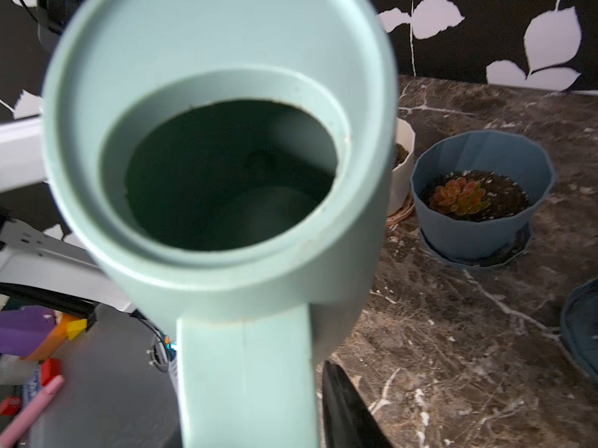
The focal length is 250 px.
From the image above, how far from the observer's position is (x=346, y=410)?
0.227ft

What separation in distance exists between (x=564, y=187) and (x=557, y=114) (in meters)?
0.146

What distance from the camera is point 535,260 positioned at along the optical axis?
0.378 meters

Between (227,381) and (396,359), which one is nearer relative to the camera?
(227,381)

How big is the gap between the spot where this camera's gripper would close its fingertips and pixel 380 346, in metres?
0.338

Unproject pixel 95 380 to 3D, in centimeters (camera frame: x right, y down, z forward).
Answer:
(-47.7, 34.4, 53.5)

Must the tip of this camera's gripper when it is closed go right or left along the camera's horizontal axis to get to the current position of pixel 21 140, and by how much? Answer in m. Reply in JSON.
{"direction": "left", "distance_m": 0.252}

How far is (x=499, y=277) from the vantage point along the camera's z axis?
381 mm

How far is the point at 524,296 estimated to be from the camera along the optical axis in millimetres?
361

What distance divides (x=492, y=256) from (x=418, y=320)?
0.431 feet

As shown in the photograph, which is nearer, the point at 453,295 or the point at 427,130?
the point at 453,295

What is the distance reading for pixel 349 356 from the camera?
0.389 metres

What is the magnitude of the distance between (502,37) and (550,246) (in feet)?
1.261

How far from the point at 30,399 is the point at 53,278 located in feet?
1.966

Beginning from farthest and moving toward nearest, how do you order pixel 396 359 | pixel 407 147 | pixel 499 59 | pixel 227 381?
pixel 499 59 → pixel 407 147 → pixel 396 359 → pixel 227 381

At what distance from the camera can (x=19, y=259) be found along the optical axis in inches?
10.57

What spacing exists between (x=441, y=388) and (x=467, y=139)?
31.0cm

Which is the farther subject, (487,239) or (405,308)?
(405,308)

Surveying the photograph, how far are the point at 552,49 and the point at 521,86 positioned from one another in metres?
0.072

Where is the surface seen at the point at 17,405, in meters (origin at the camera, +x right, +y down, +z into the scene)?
(-0.755, 0.454, 0.588)

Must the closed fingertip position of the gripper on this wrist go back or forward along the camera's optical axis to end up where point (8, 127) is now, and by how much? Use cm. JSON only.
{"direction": "forward", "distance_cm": 11.7}

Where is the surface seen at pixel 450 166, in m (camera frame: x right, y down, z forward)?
(0.223, -0.079, 0.402)

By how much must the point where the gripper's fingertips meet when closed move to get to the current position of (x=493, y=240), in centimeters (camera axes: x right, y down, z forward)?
(24.1, -3.4, 23.4)

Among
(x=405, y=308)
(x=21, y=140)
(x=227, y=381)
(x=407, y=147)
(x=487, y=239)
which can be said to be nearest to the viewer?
(x=227, y=381)

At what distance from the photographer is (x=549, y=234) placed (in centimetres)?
38.9

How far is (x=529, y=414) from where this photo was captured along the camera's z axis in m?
0.304

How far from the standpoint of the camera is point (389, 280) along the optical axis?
428 millimetres
